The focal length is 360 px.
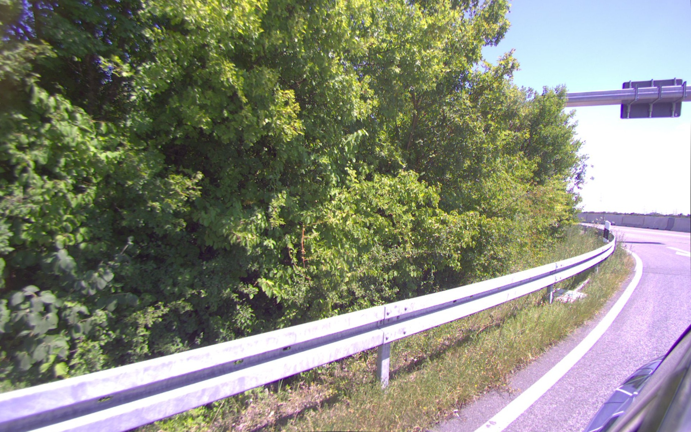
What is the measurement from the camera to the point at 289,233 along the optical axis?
10.7 ft

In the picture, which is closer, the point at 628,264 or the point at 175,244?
the point at 175,244

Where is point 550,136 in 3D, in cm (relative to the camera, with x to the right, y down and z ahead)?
(783, -271, 1338)

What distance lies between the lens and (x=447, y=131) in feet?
17.7

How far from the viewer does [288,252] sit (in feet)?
12.0

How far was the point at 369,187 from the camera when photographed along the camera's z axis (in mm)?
3819

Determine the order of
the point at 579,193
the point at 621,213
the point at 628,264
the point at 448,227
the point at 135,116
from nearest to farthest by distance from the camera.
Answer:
the point at 135,116, the point at 448,227, the point at 628,264, the point at 579,193, the point at 621,213

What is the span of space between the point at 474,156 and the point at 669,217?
133 feet

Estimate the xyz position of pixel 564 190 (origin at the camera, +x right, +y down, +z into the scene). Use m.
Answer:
(8.10, -0.75, 12.92)

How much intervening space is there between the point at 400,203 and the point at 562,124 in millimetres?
12485

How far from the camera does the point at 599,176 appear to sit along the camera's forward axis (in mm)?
15093

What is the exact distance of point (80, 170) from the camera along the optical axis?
2499 millimetres

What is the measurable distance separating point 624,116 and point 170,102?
2507cm

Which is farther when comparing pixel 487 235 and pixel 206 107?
pixel 487 235

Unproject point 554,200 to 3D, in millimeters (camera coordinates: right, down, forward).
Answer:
(7213, -361, 12075)

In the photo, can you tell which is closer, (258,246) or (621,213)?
(258,246)

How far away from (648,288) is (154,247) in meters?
8.99

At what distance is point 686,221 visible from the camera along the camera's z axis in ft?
105

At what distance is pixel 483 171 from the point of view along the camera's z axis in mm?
5842

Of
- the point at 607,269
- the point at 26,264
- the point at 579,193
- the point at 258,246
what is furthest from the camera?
the point at 579,193

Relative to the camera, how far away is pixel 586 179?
51.1 ft

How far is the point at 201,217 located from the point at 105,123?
0.86m

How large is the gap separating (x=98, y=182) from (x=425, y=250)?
3.63 m
